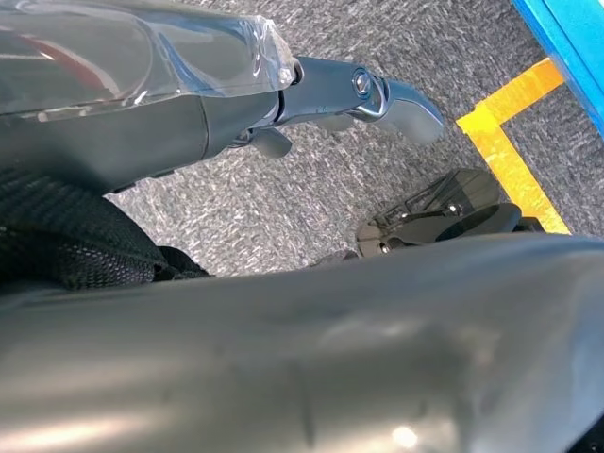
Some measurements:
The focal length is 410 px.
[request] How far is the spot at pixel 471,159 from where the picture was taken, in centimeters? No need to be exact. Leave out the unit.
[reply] 40
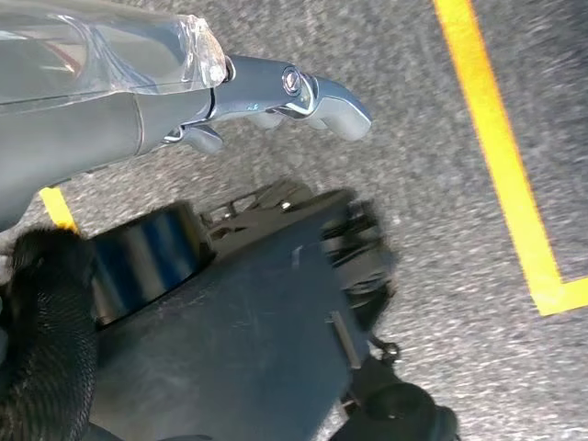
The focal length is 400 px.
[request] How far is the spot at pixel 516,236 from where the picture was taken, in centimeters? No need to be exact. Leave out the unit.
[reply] 44
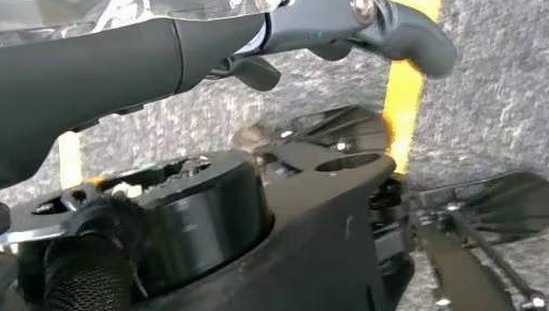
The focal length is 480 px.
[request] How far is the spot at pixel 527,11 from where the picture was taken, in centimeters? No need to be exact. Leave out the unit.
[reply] 37
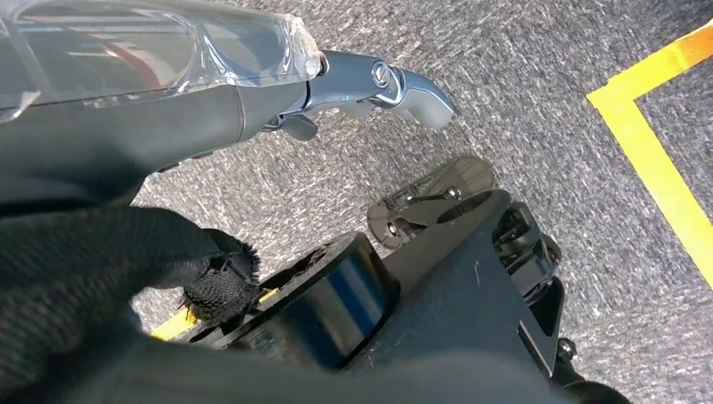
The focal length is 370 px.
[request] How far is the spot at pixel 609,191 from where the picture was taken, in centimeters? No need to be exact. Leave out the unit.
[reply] 37
